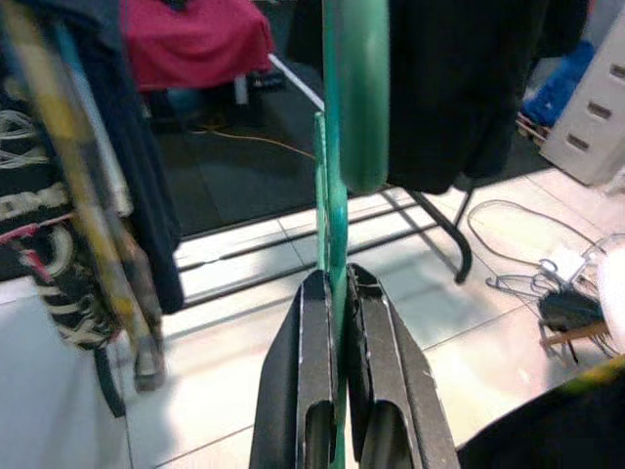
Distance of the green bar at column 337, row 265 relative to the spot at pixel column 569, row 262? About 1353mm apart.
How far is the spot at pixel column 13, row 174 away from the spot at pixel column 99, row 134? Around 77mm, point to point.
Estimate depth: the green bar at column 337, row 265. Estimated at 85mm.
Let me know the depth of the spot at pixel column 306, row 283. 90mm or so.
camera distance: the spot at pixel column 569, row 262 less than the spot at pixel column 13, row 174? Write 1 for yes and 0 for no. 0
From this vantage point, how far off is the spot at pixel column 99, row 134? Close to 348mm.
